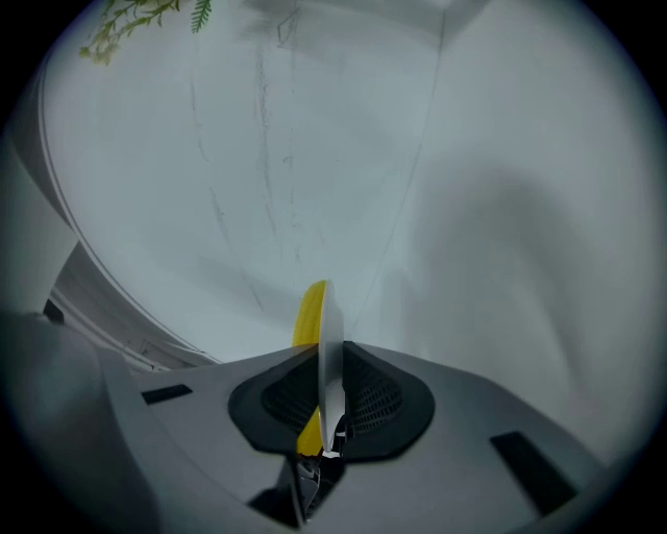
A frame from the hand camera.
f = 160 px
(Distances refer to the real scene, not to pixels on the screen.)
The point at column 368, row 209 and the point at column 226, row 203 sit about 23.5 cm from each other.
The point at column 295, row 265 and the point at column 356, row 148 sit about 23.9 cm from each other.
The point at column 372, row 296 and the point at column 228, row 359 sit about 165.5 cm from each other.
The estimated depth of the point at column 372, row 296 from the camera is 35.5 cm.
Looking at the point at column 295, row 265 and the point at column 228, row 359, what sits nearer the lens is the point at column 295, row 265.
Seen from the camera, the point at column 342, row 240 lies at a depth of 27.6 cm.
